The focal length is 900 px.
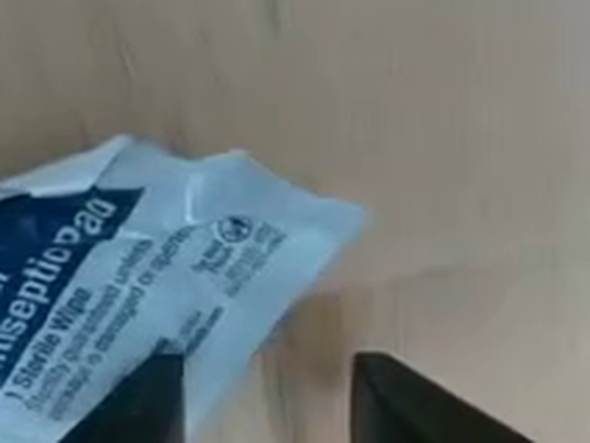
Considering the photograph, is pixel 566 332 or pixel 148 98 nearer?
pixel 148 98

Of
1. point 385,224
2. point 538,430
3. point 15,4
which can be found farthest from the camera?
point 538,430

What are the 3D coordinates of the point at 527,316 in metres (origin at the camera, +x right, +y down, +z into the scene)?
(0.029, 0.012, 0.119)

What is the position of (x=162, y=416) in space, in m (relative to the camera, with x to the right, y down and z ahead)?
(-0.013, 0.019, 0.086)

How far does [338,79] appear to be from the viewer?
0.322ft

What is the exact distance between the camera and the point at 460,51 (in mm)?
100

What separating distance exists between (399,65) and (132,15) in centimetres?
2.9

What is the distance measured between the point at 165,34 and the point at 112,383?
0.139 ft

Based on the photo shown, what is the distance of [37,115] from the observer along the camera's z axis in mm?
92

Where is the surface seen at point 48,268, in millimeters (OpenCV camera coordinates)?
(-27, 5, 98)

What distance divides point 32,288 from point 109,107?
22mm

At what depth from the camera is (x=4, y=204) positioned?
9.3 cm

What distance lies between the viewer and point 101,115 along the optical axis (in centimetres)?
9.4

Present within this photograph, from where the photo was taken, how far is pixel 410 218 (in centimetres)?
10.8

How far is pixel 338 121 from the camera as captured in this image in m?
0.100

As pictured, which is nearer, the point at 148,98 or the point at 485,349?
the point at 148,98

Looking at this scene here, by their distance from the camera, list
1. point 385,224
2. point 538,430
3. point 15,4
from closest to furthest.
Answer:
point 15,4 → point 385,224 → point 538,430

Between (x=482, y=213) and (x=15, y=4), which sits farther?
(x=482, y=213)

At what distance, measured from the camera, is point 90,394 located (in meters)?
0.107

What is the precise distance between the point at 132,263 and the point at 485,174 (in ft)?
0.138

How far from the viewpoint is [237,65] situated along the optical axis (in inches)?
3.74
